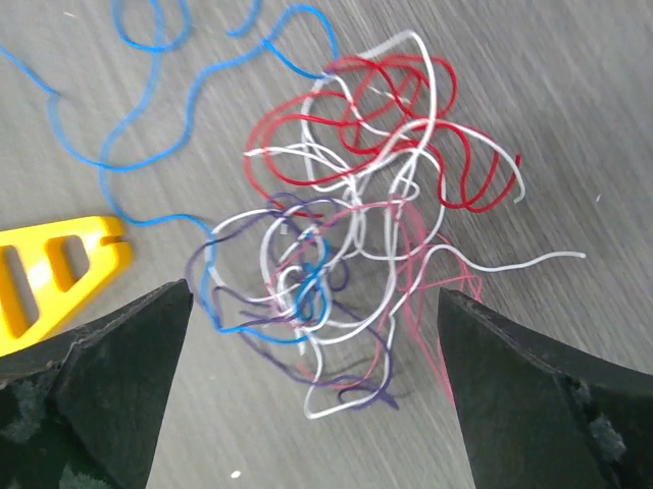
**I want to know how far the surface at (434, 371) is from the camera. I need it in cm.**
23.5 cm.

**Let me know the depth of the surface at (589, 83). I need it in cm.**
20.9 cm.

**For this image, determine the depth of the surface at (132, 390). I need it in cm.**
10.6 cm.

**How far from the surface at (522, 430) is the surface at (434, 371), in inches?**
5.9 in.

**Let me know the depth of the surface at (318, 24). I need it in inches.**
9.5 in.

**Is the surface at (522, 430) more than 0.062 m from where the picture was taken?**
Yes.

